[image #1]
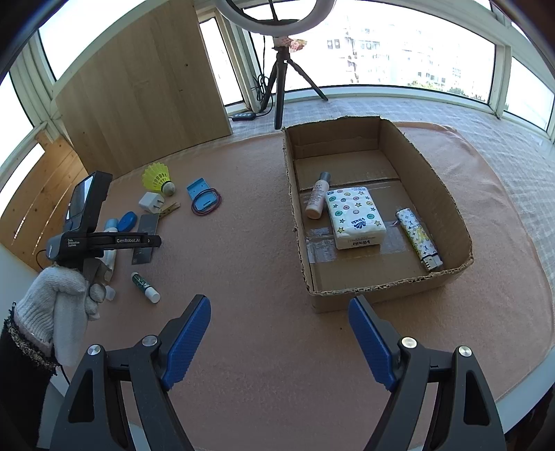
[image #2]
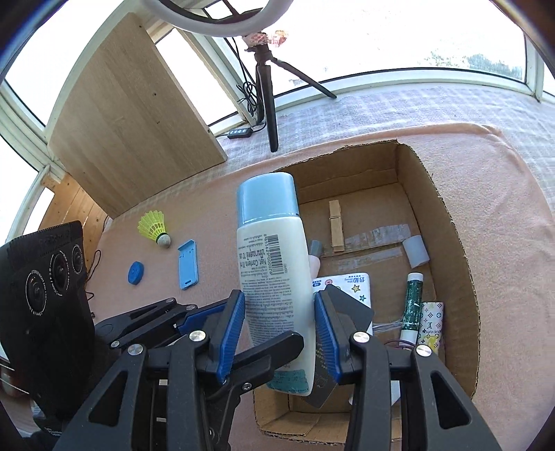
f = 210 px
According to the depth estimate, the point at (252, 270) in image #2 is 123 mm from the camera.
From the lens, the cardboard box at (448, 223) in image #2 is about 132 mm away.
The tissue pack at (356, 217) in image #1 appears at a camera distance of 212 mm.
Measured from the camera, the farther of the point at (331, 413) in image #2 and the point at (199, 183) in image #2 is the point at (199, 183) in image #2.
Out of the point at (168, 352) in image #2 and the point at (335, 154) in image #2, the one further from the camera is the point at (335, 154) in image #2.
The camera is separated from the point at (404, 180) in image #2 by 209 mm.
